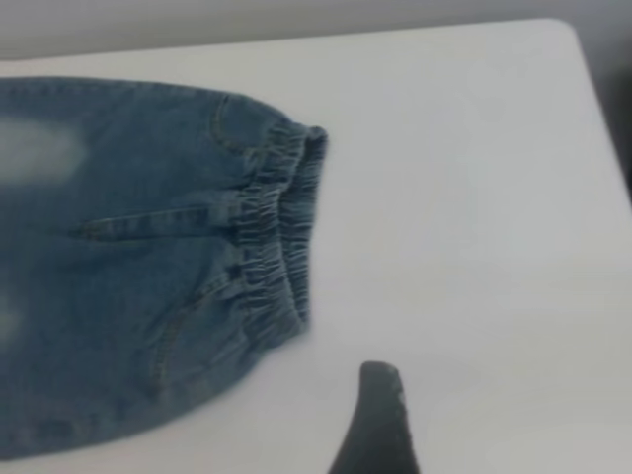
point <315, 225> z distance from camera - 541 mm
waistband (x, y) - <277, 238>
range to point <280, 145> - 577 mm
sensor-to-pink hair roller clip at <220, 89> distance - no pink hair roller clip visible
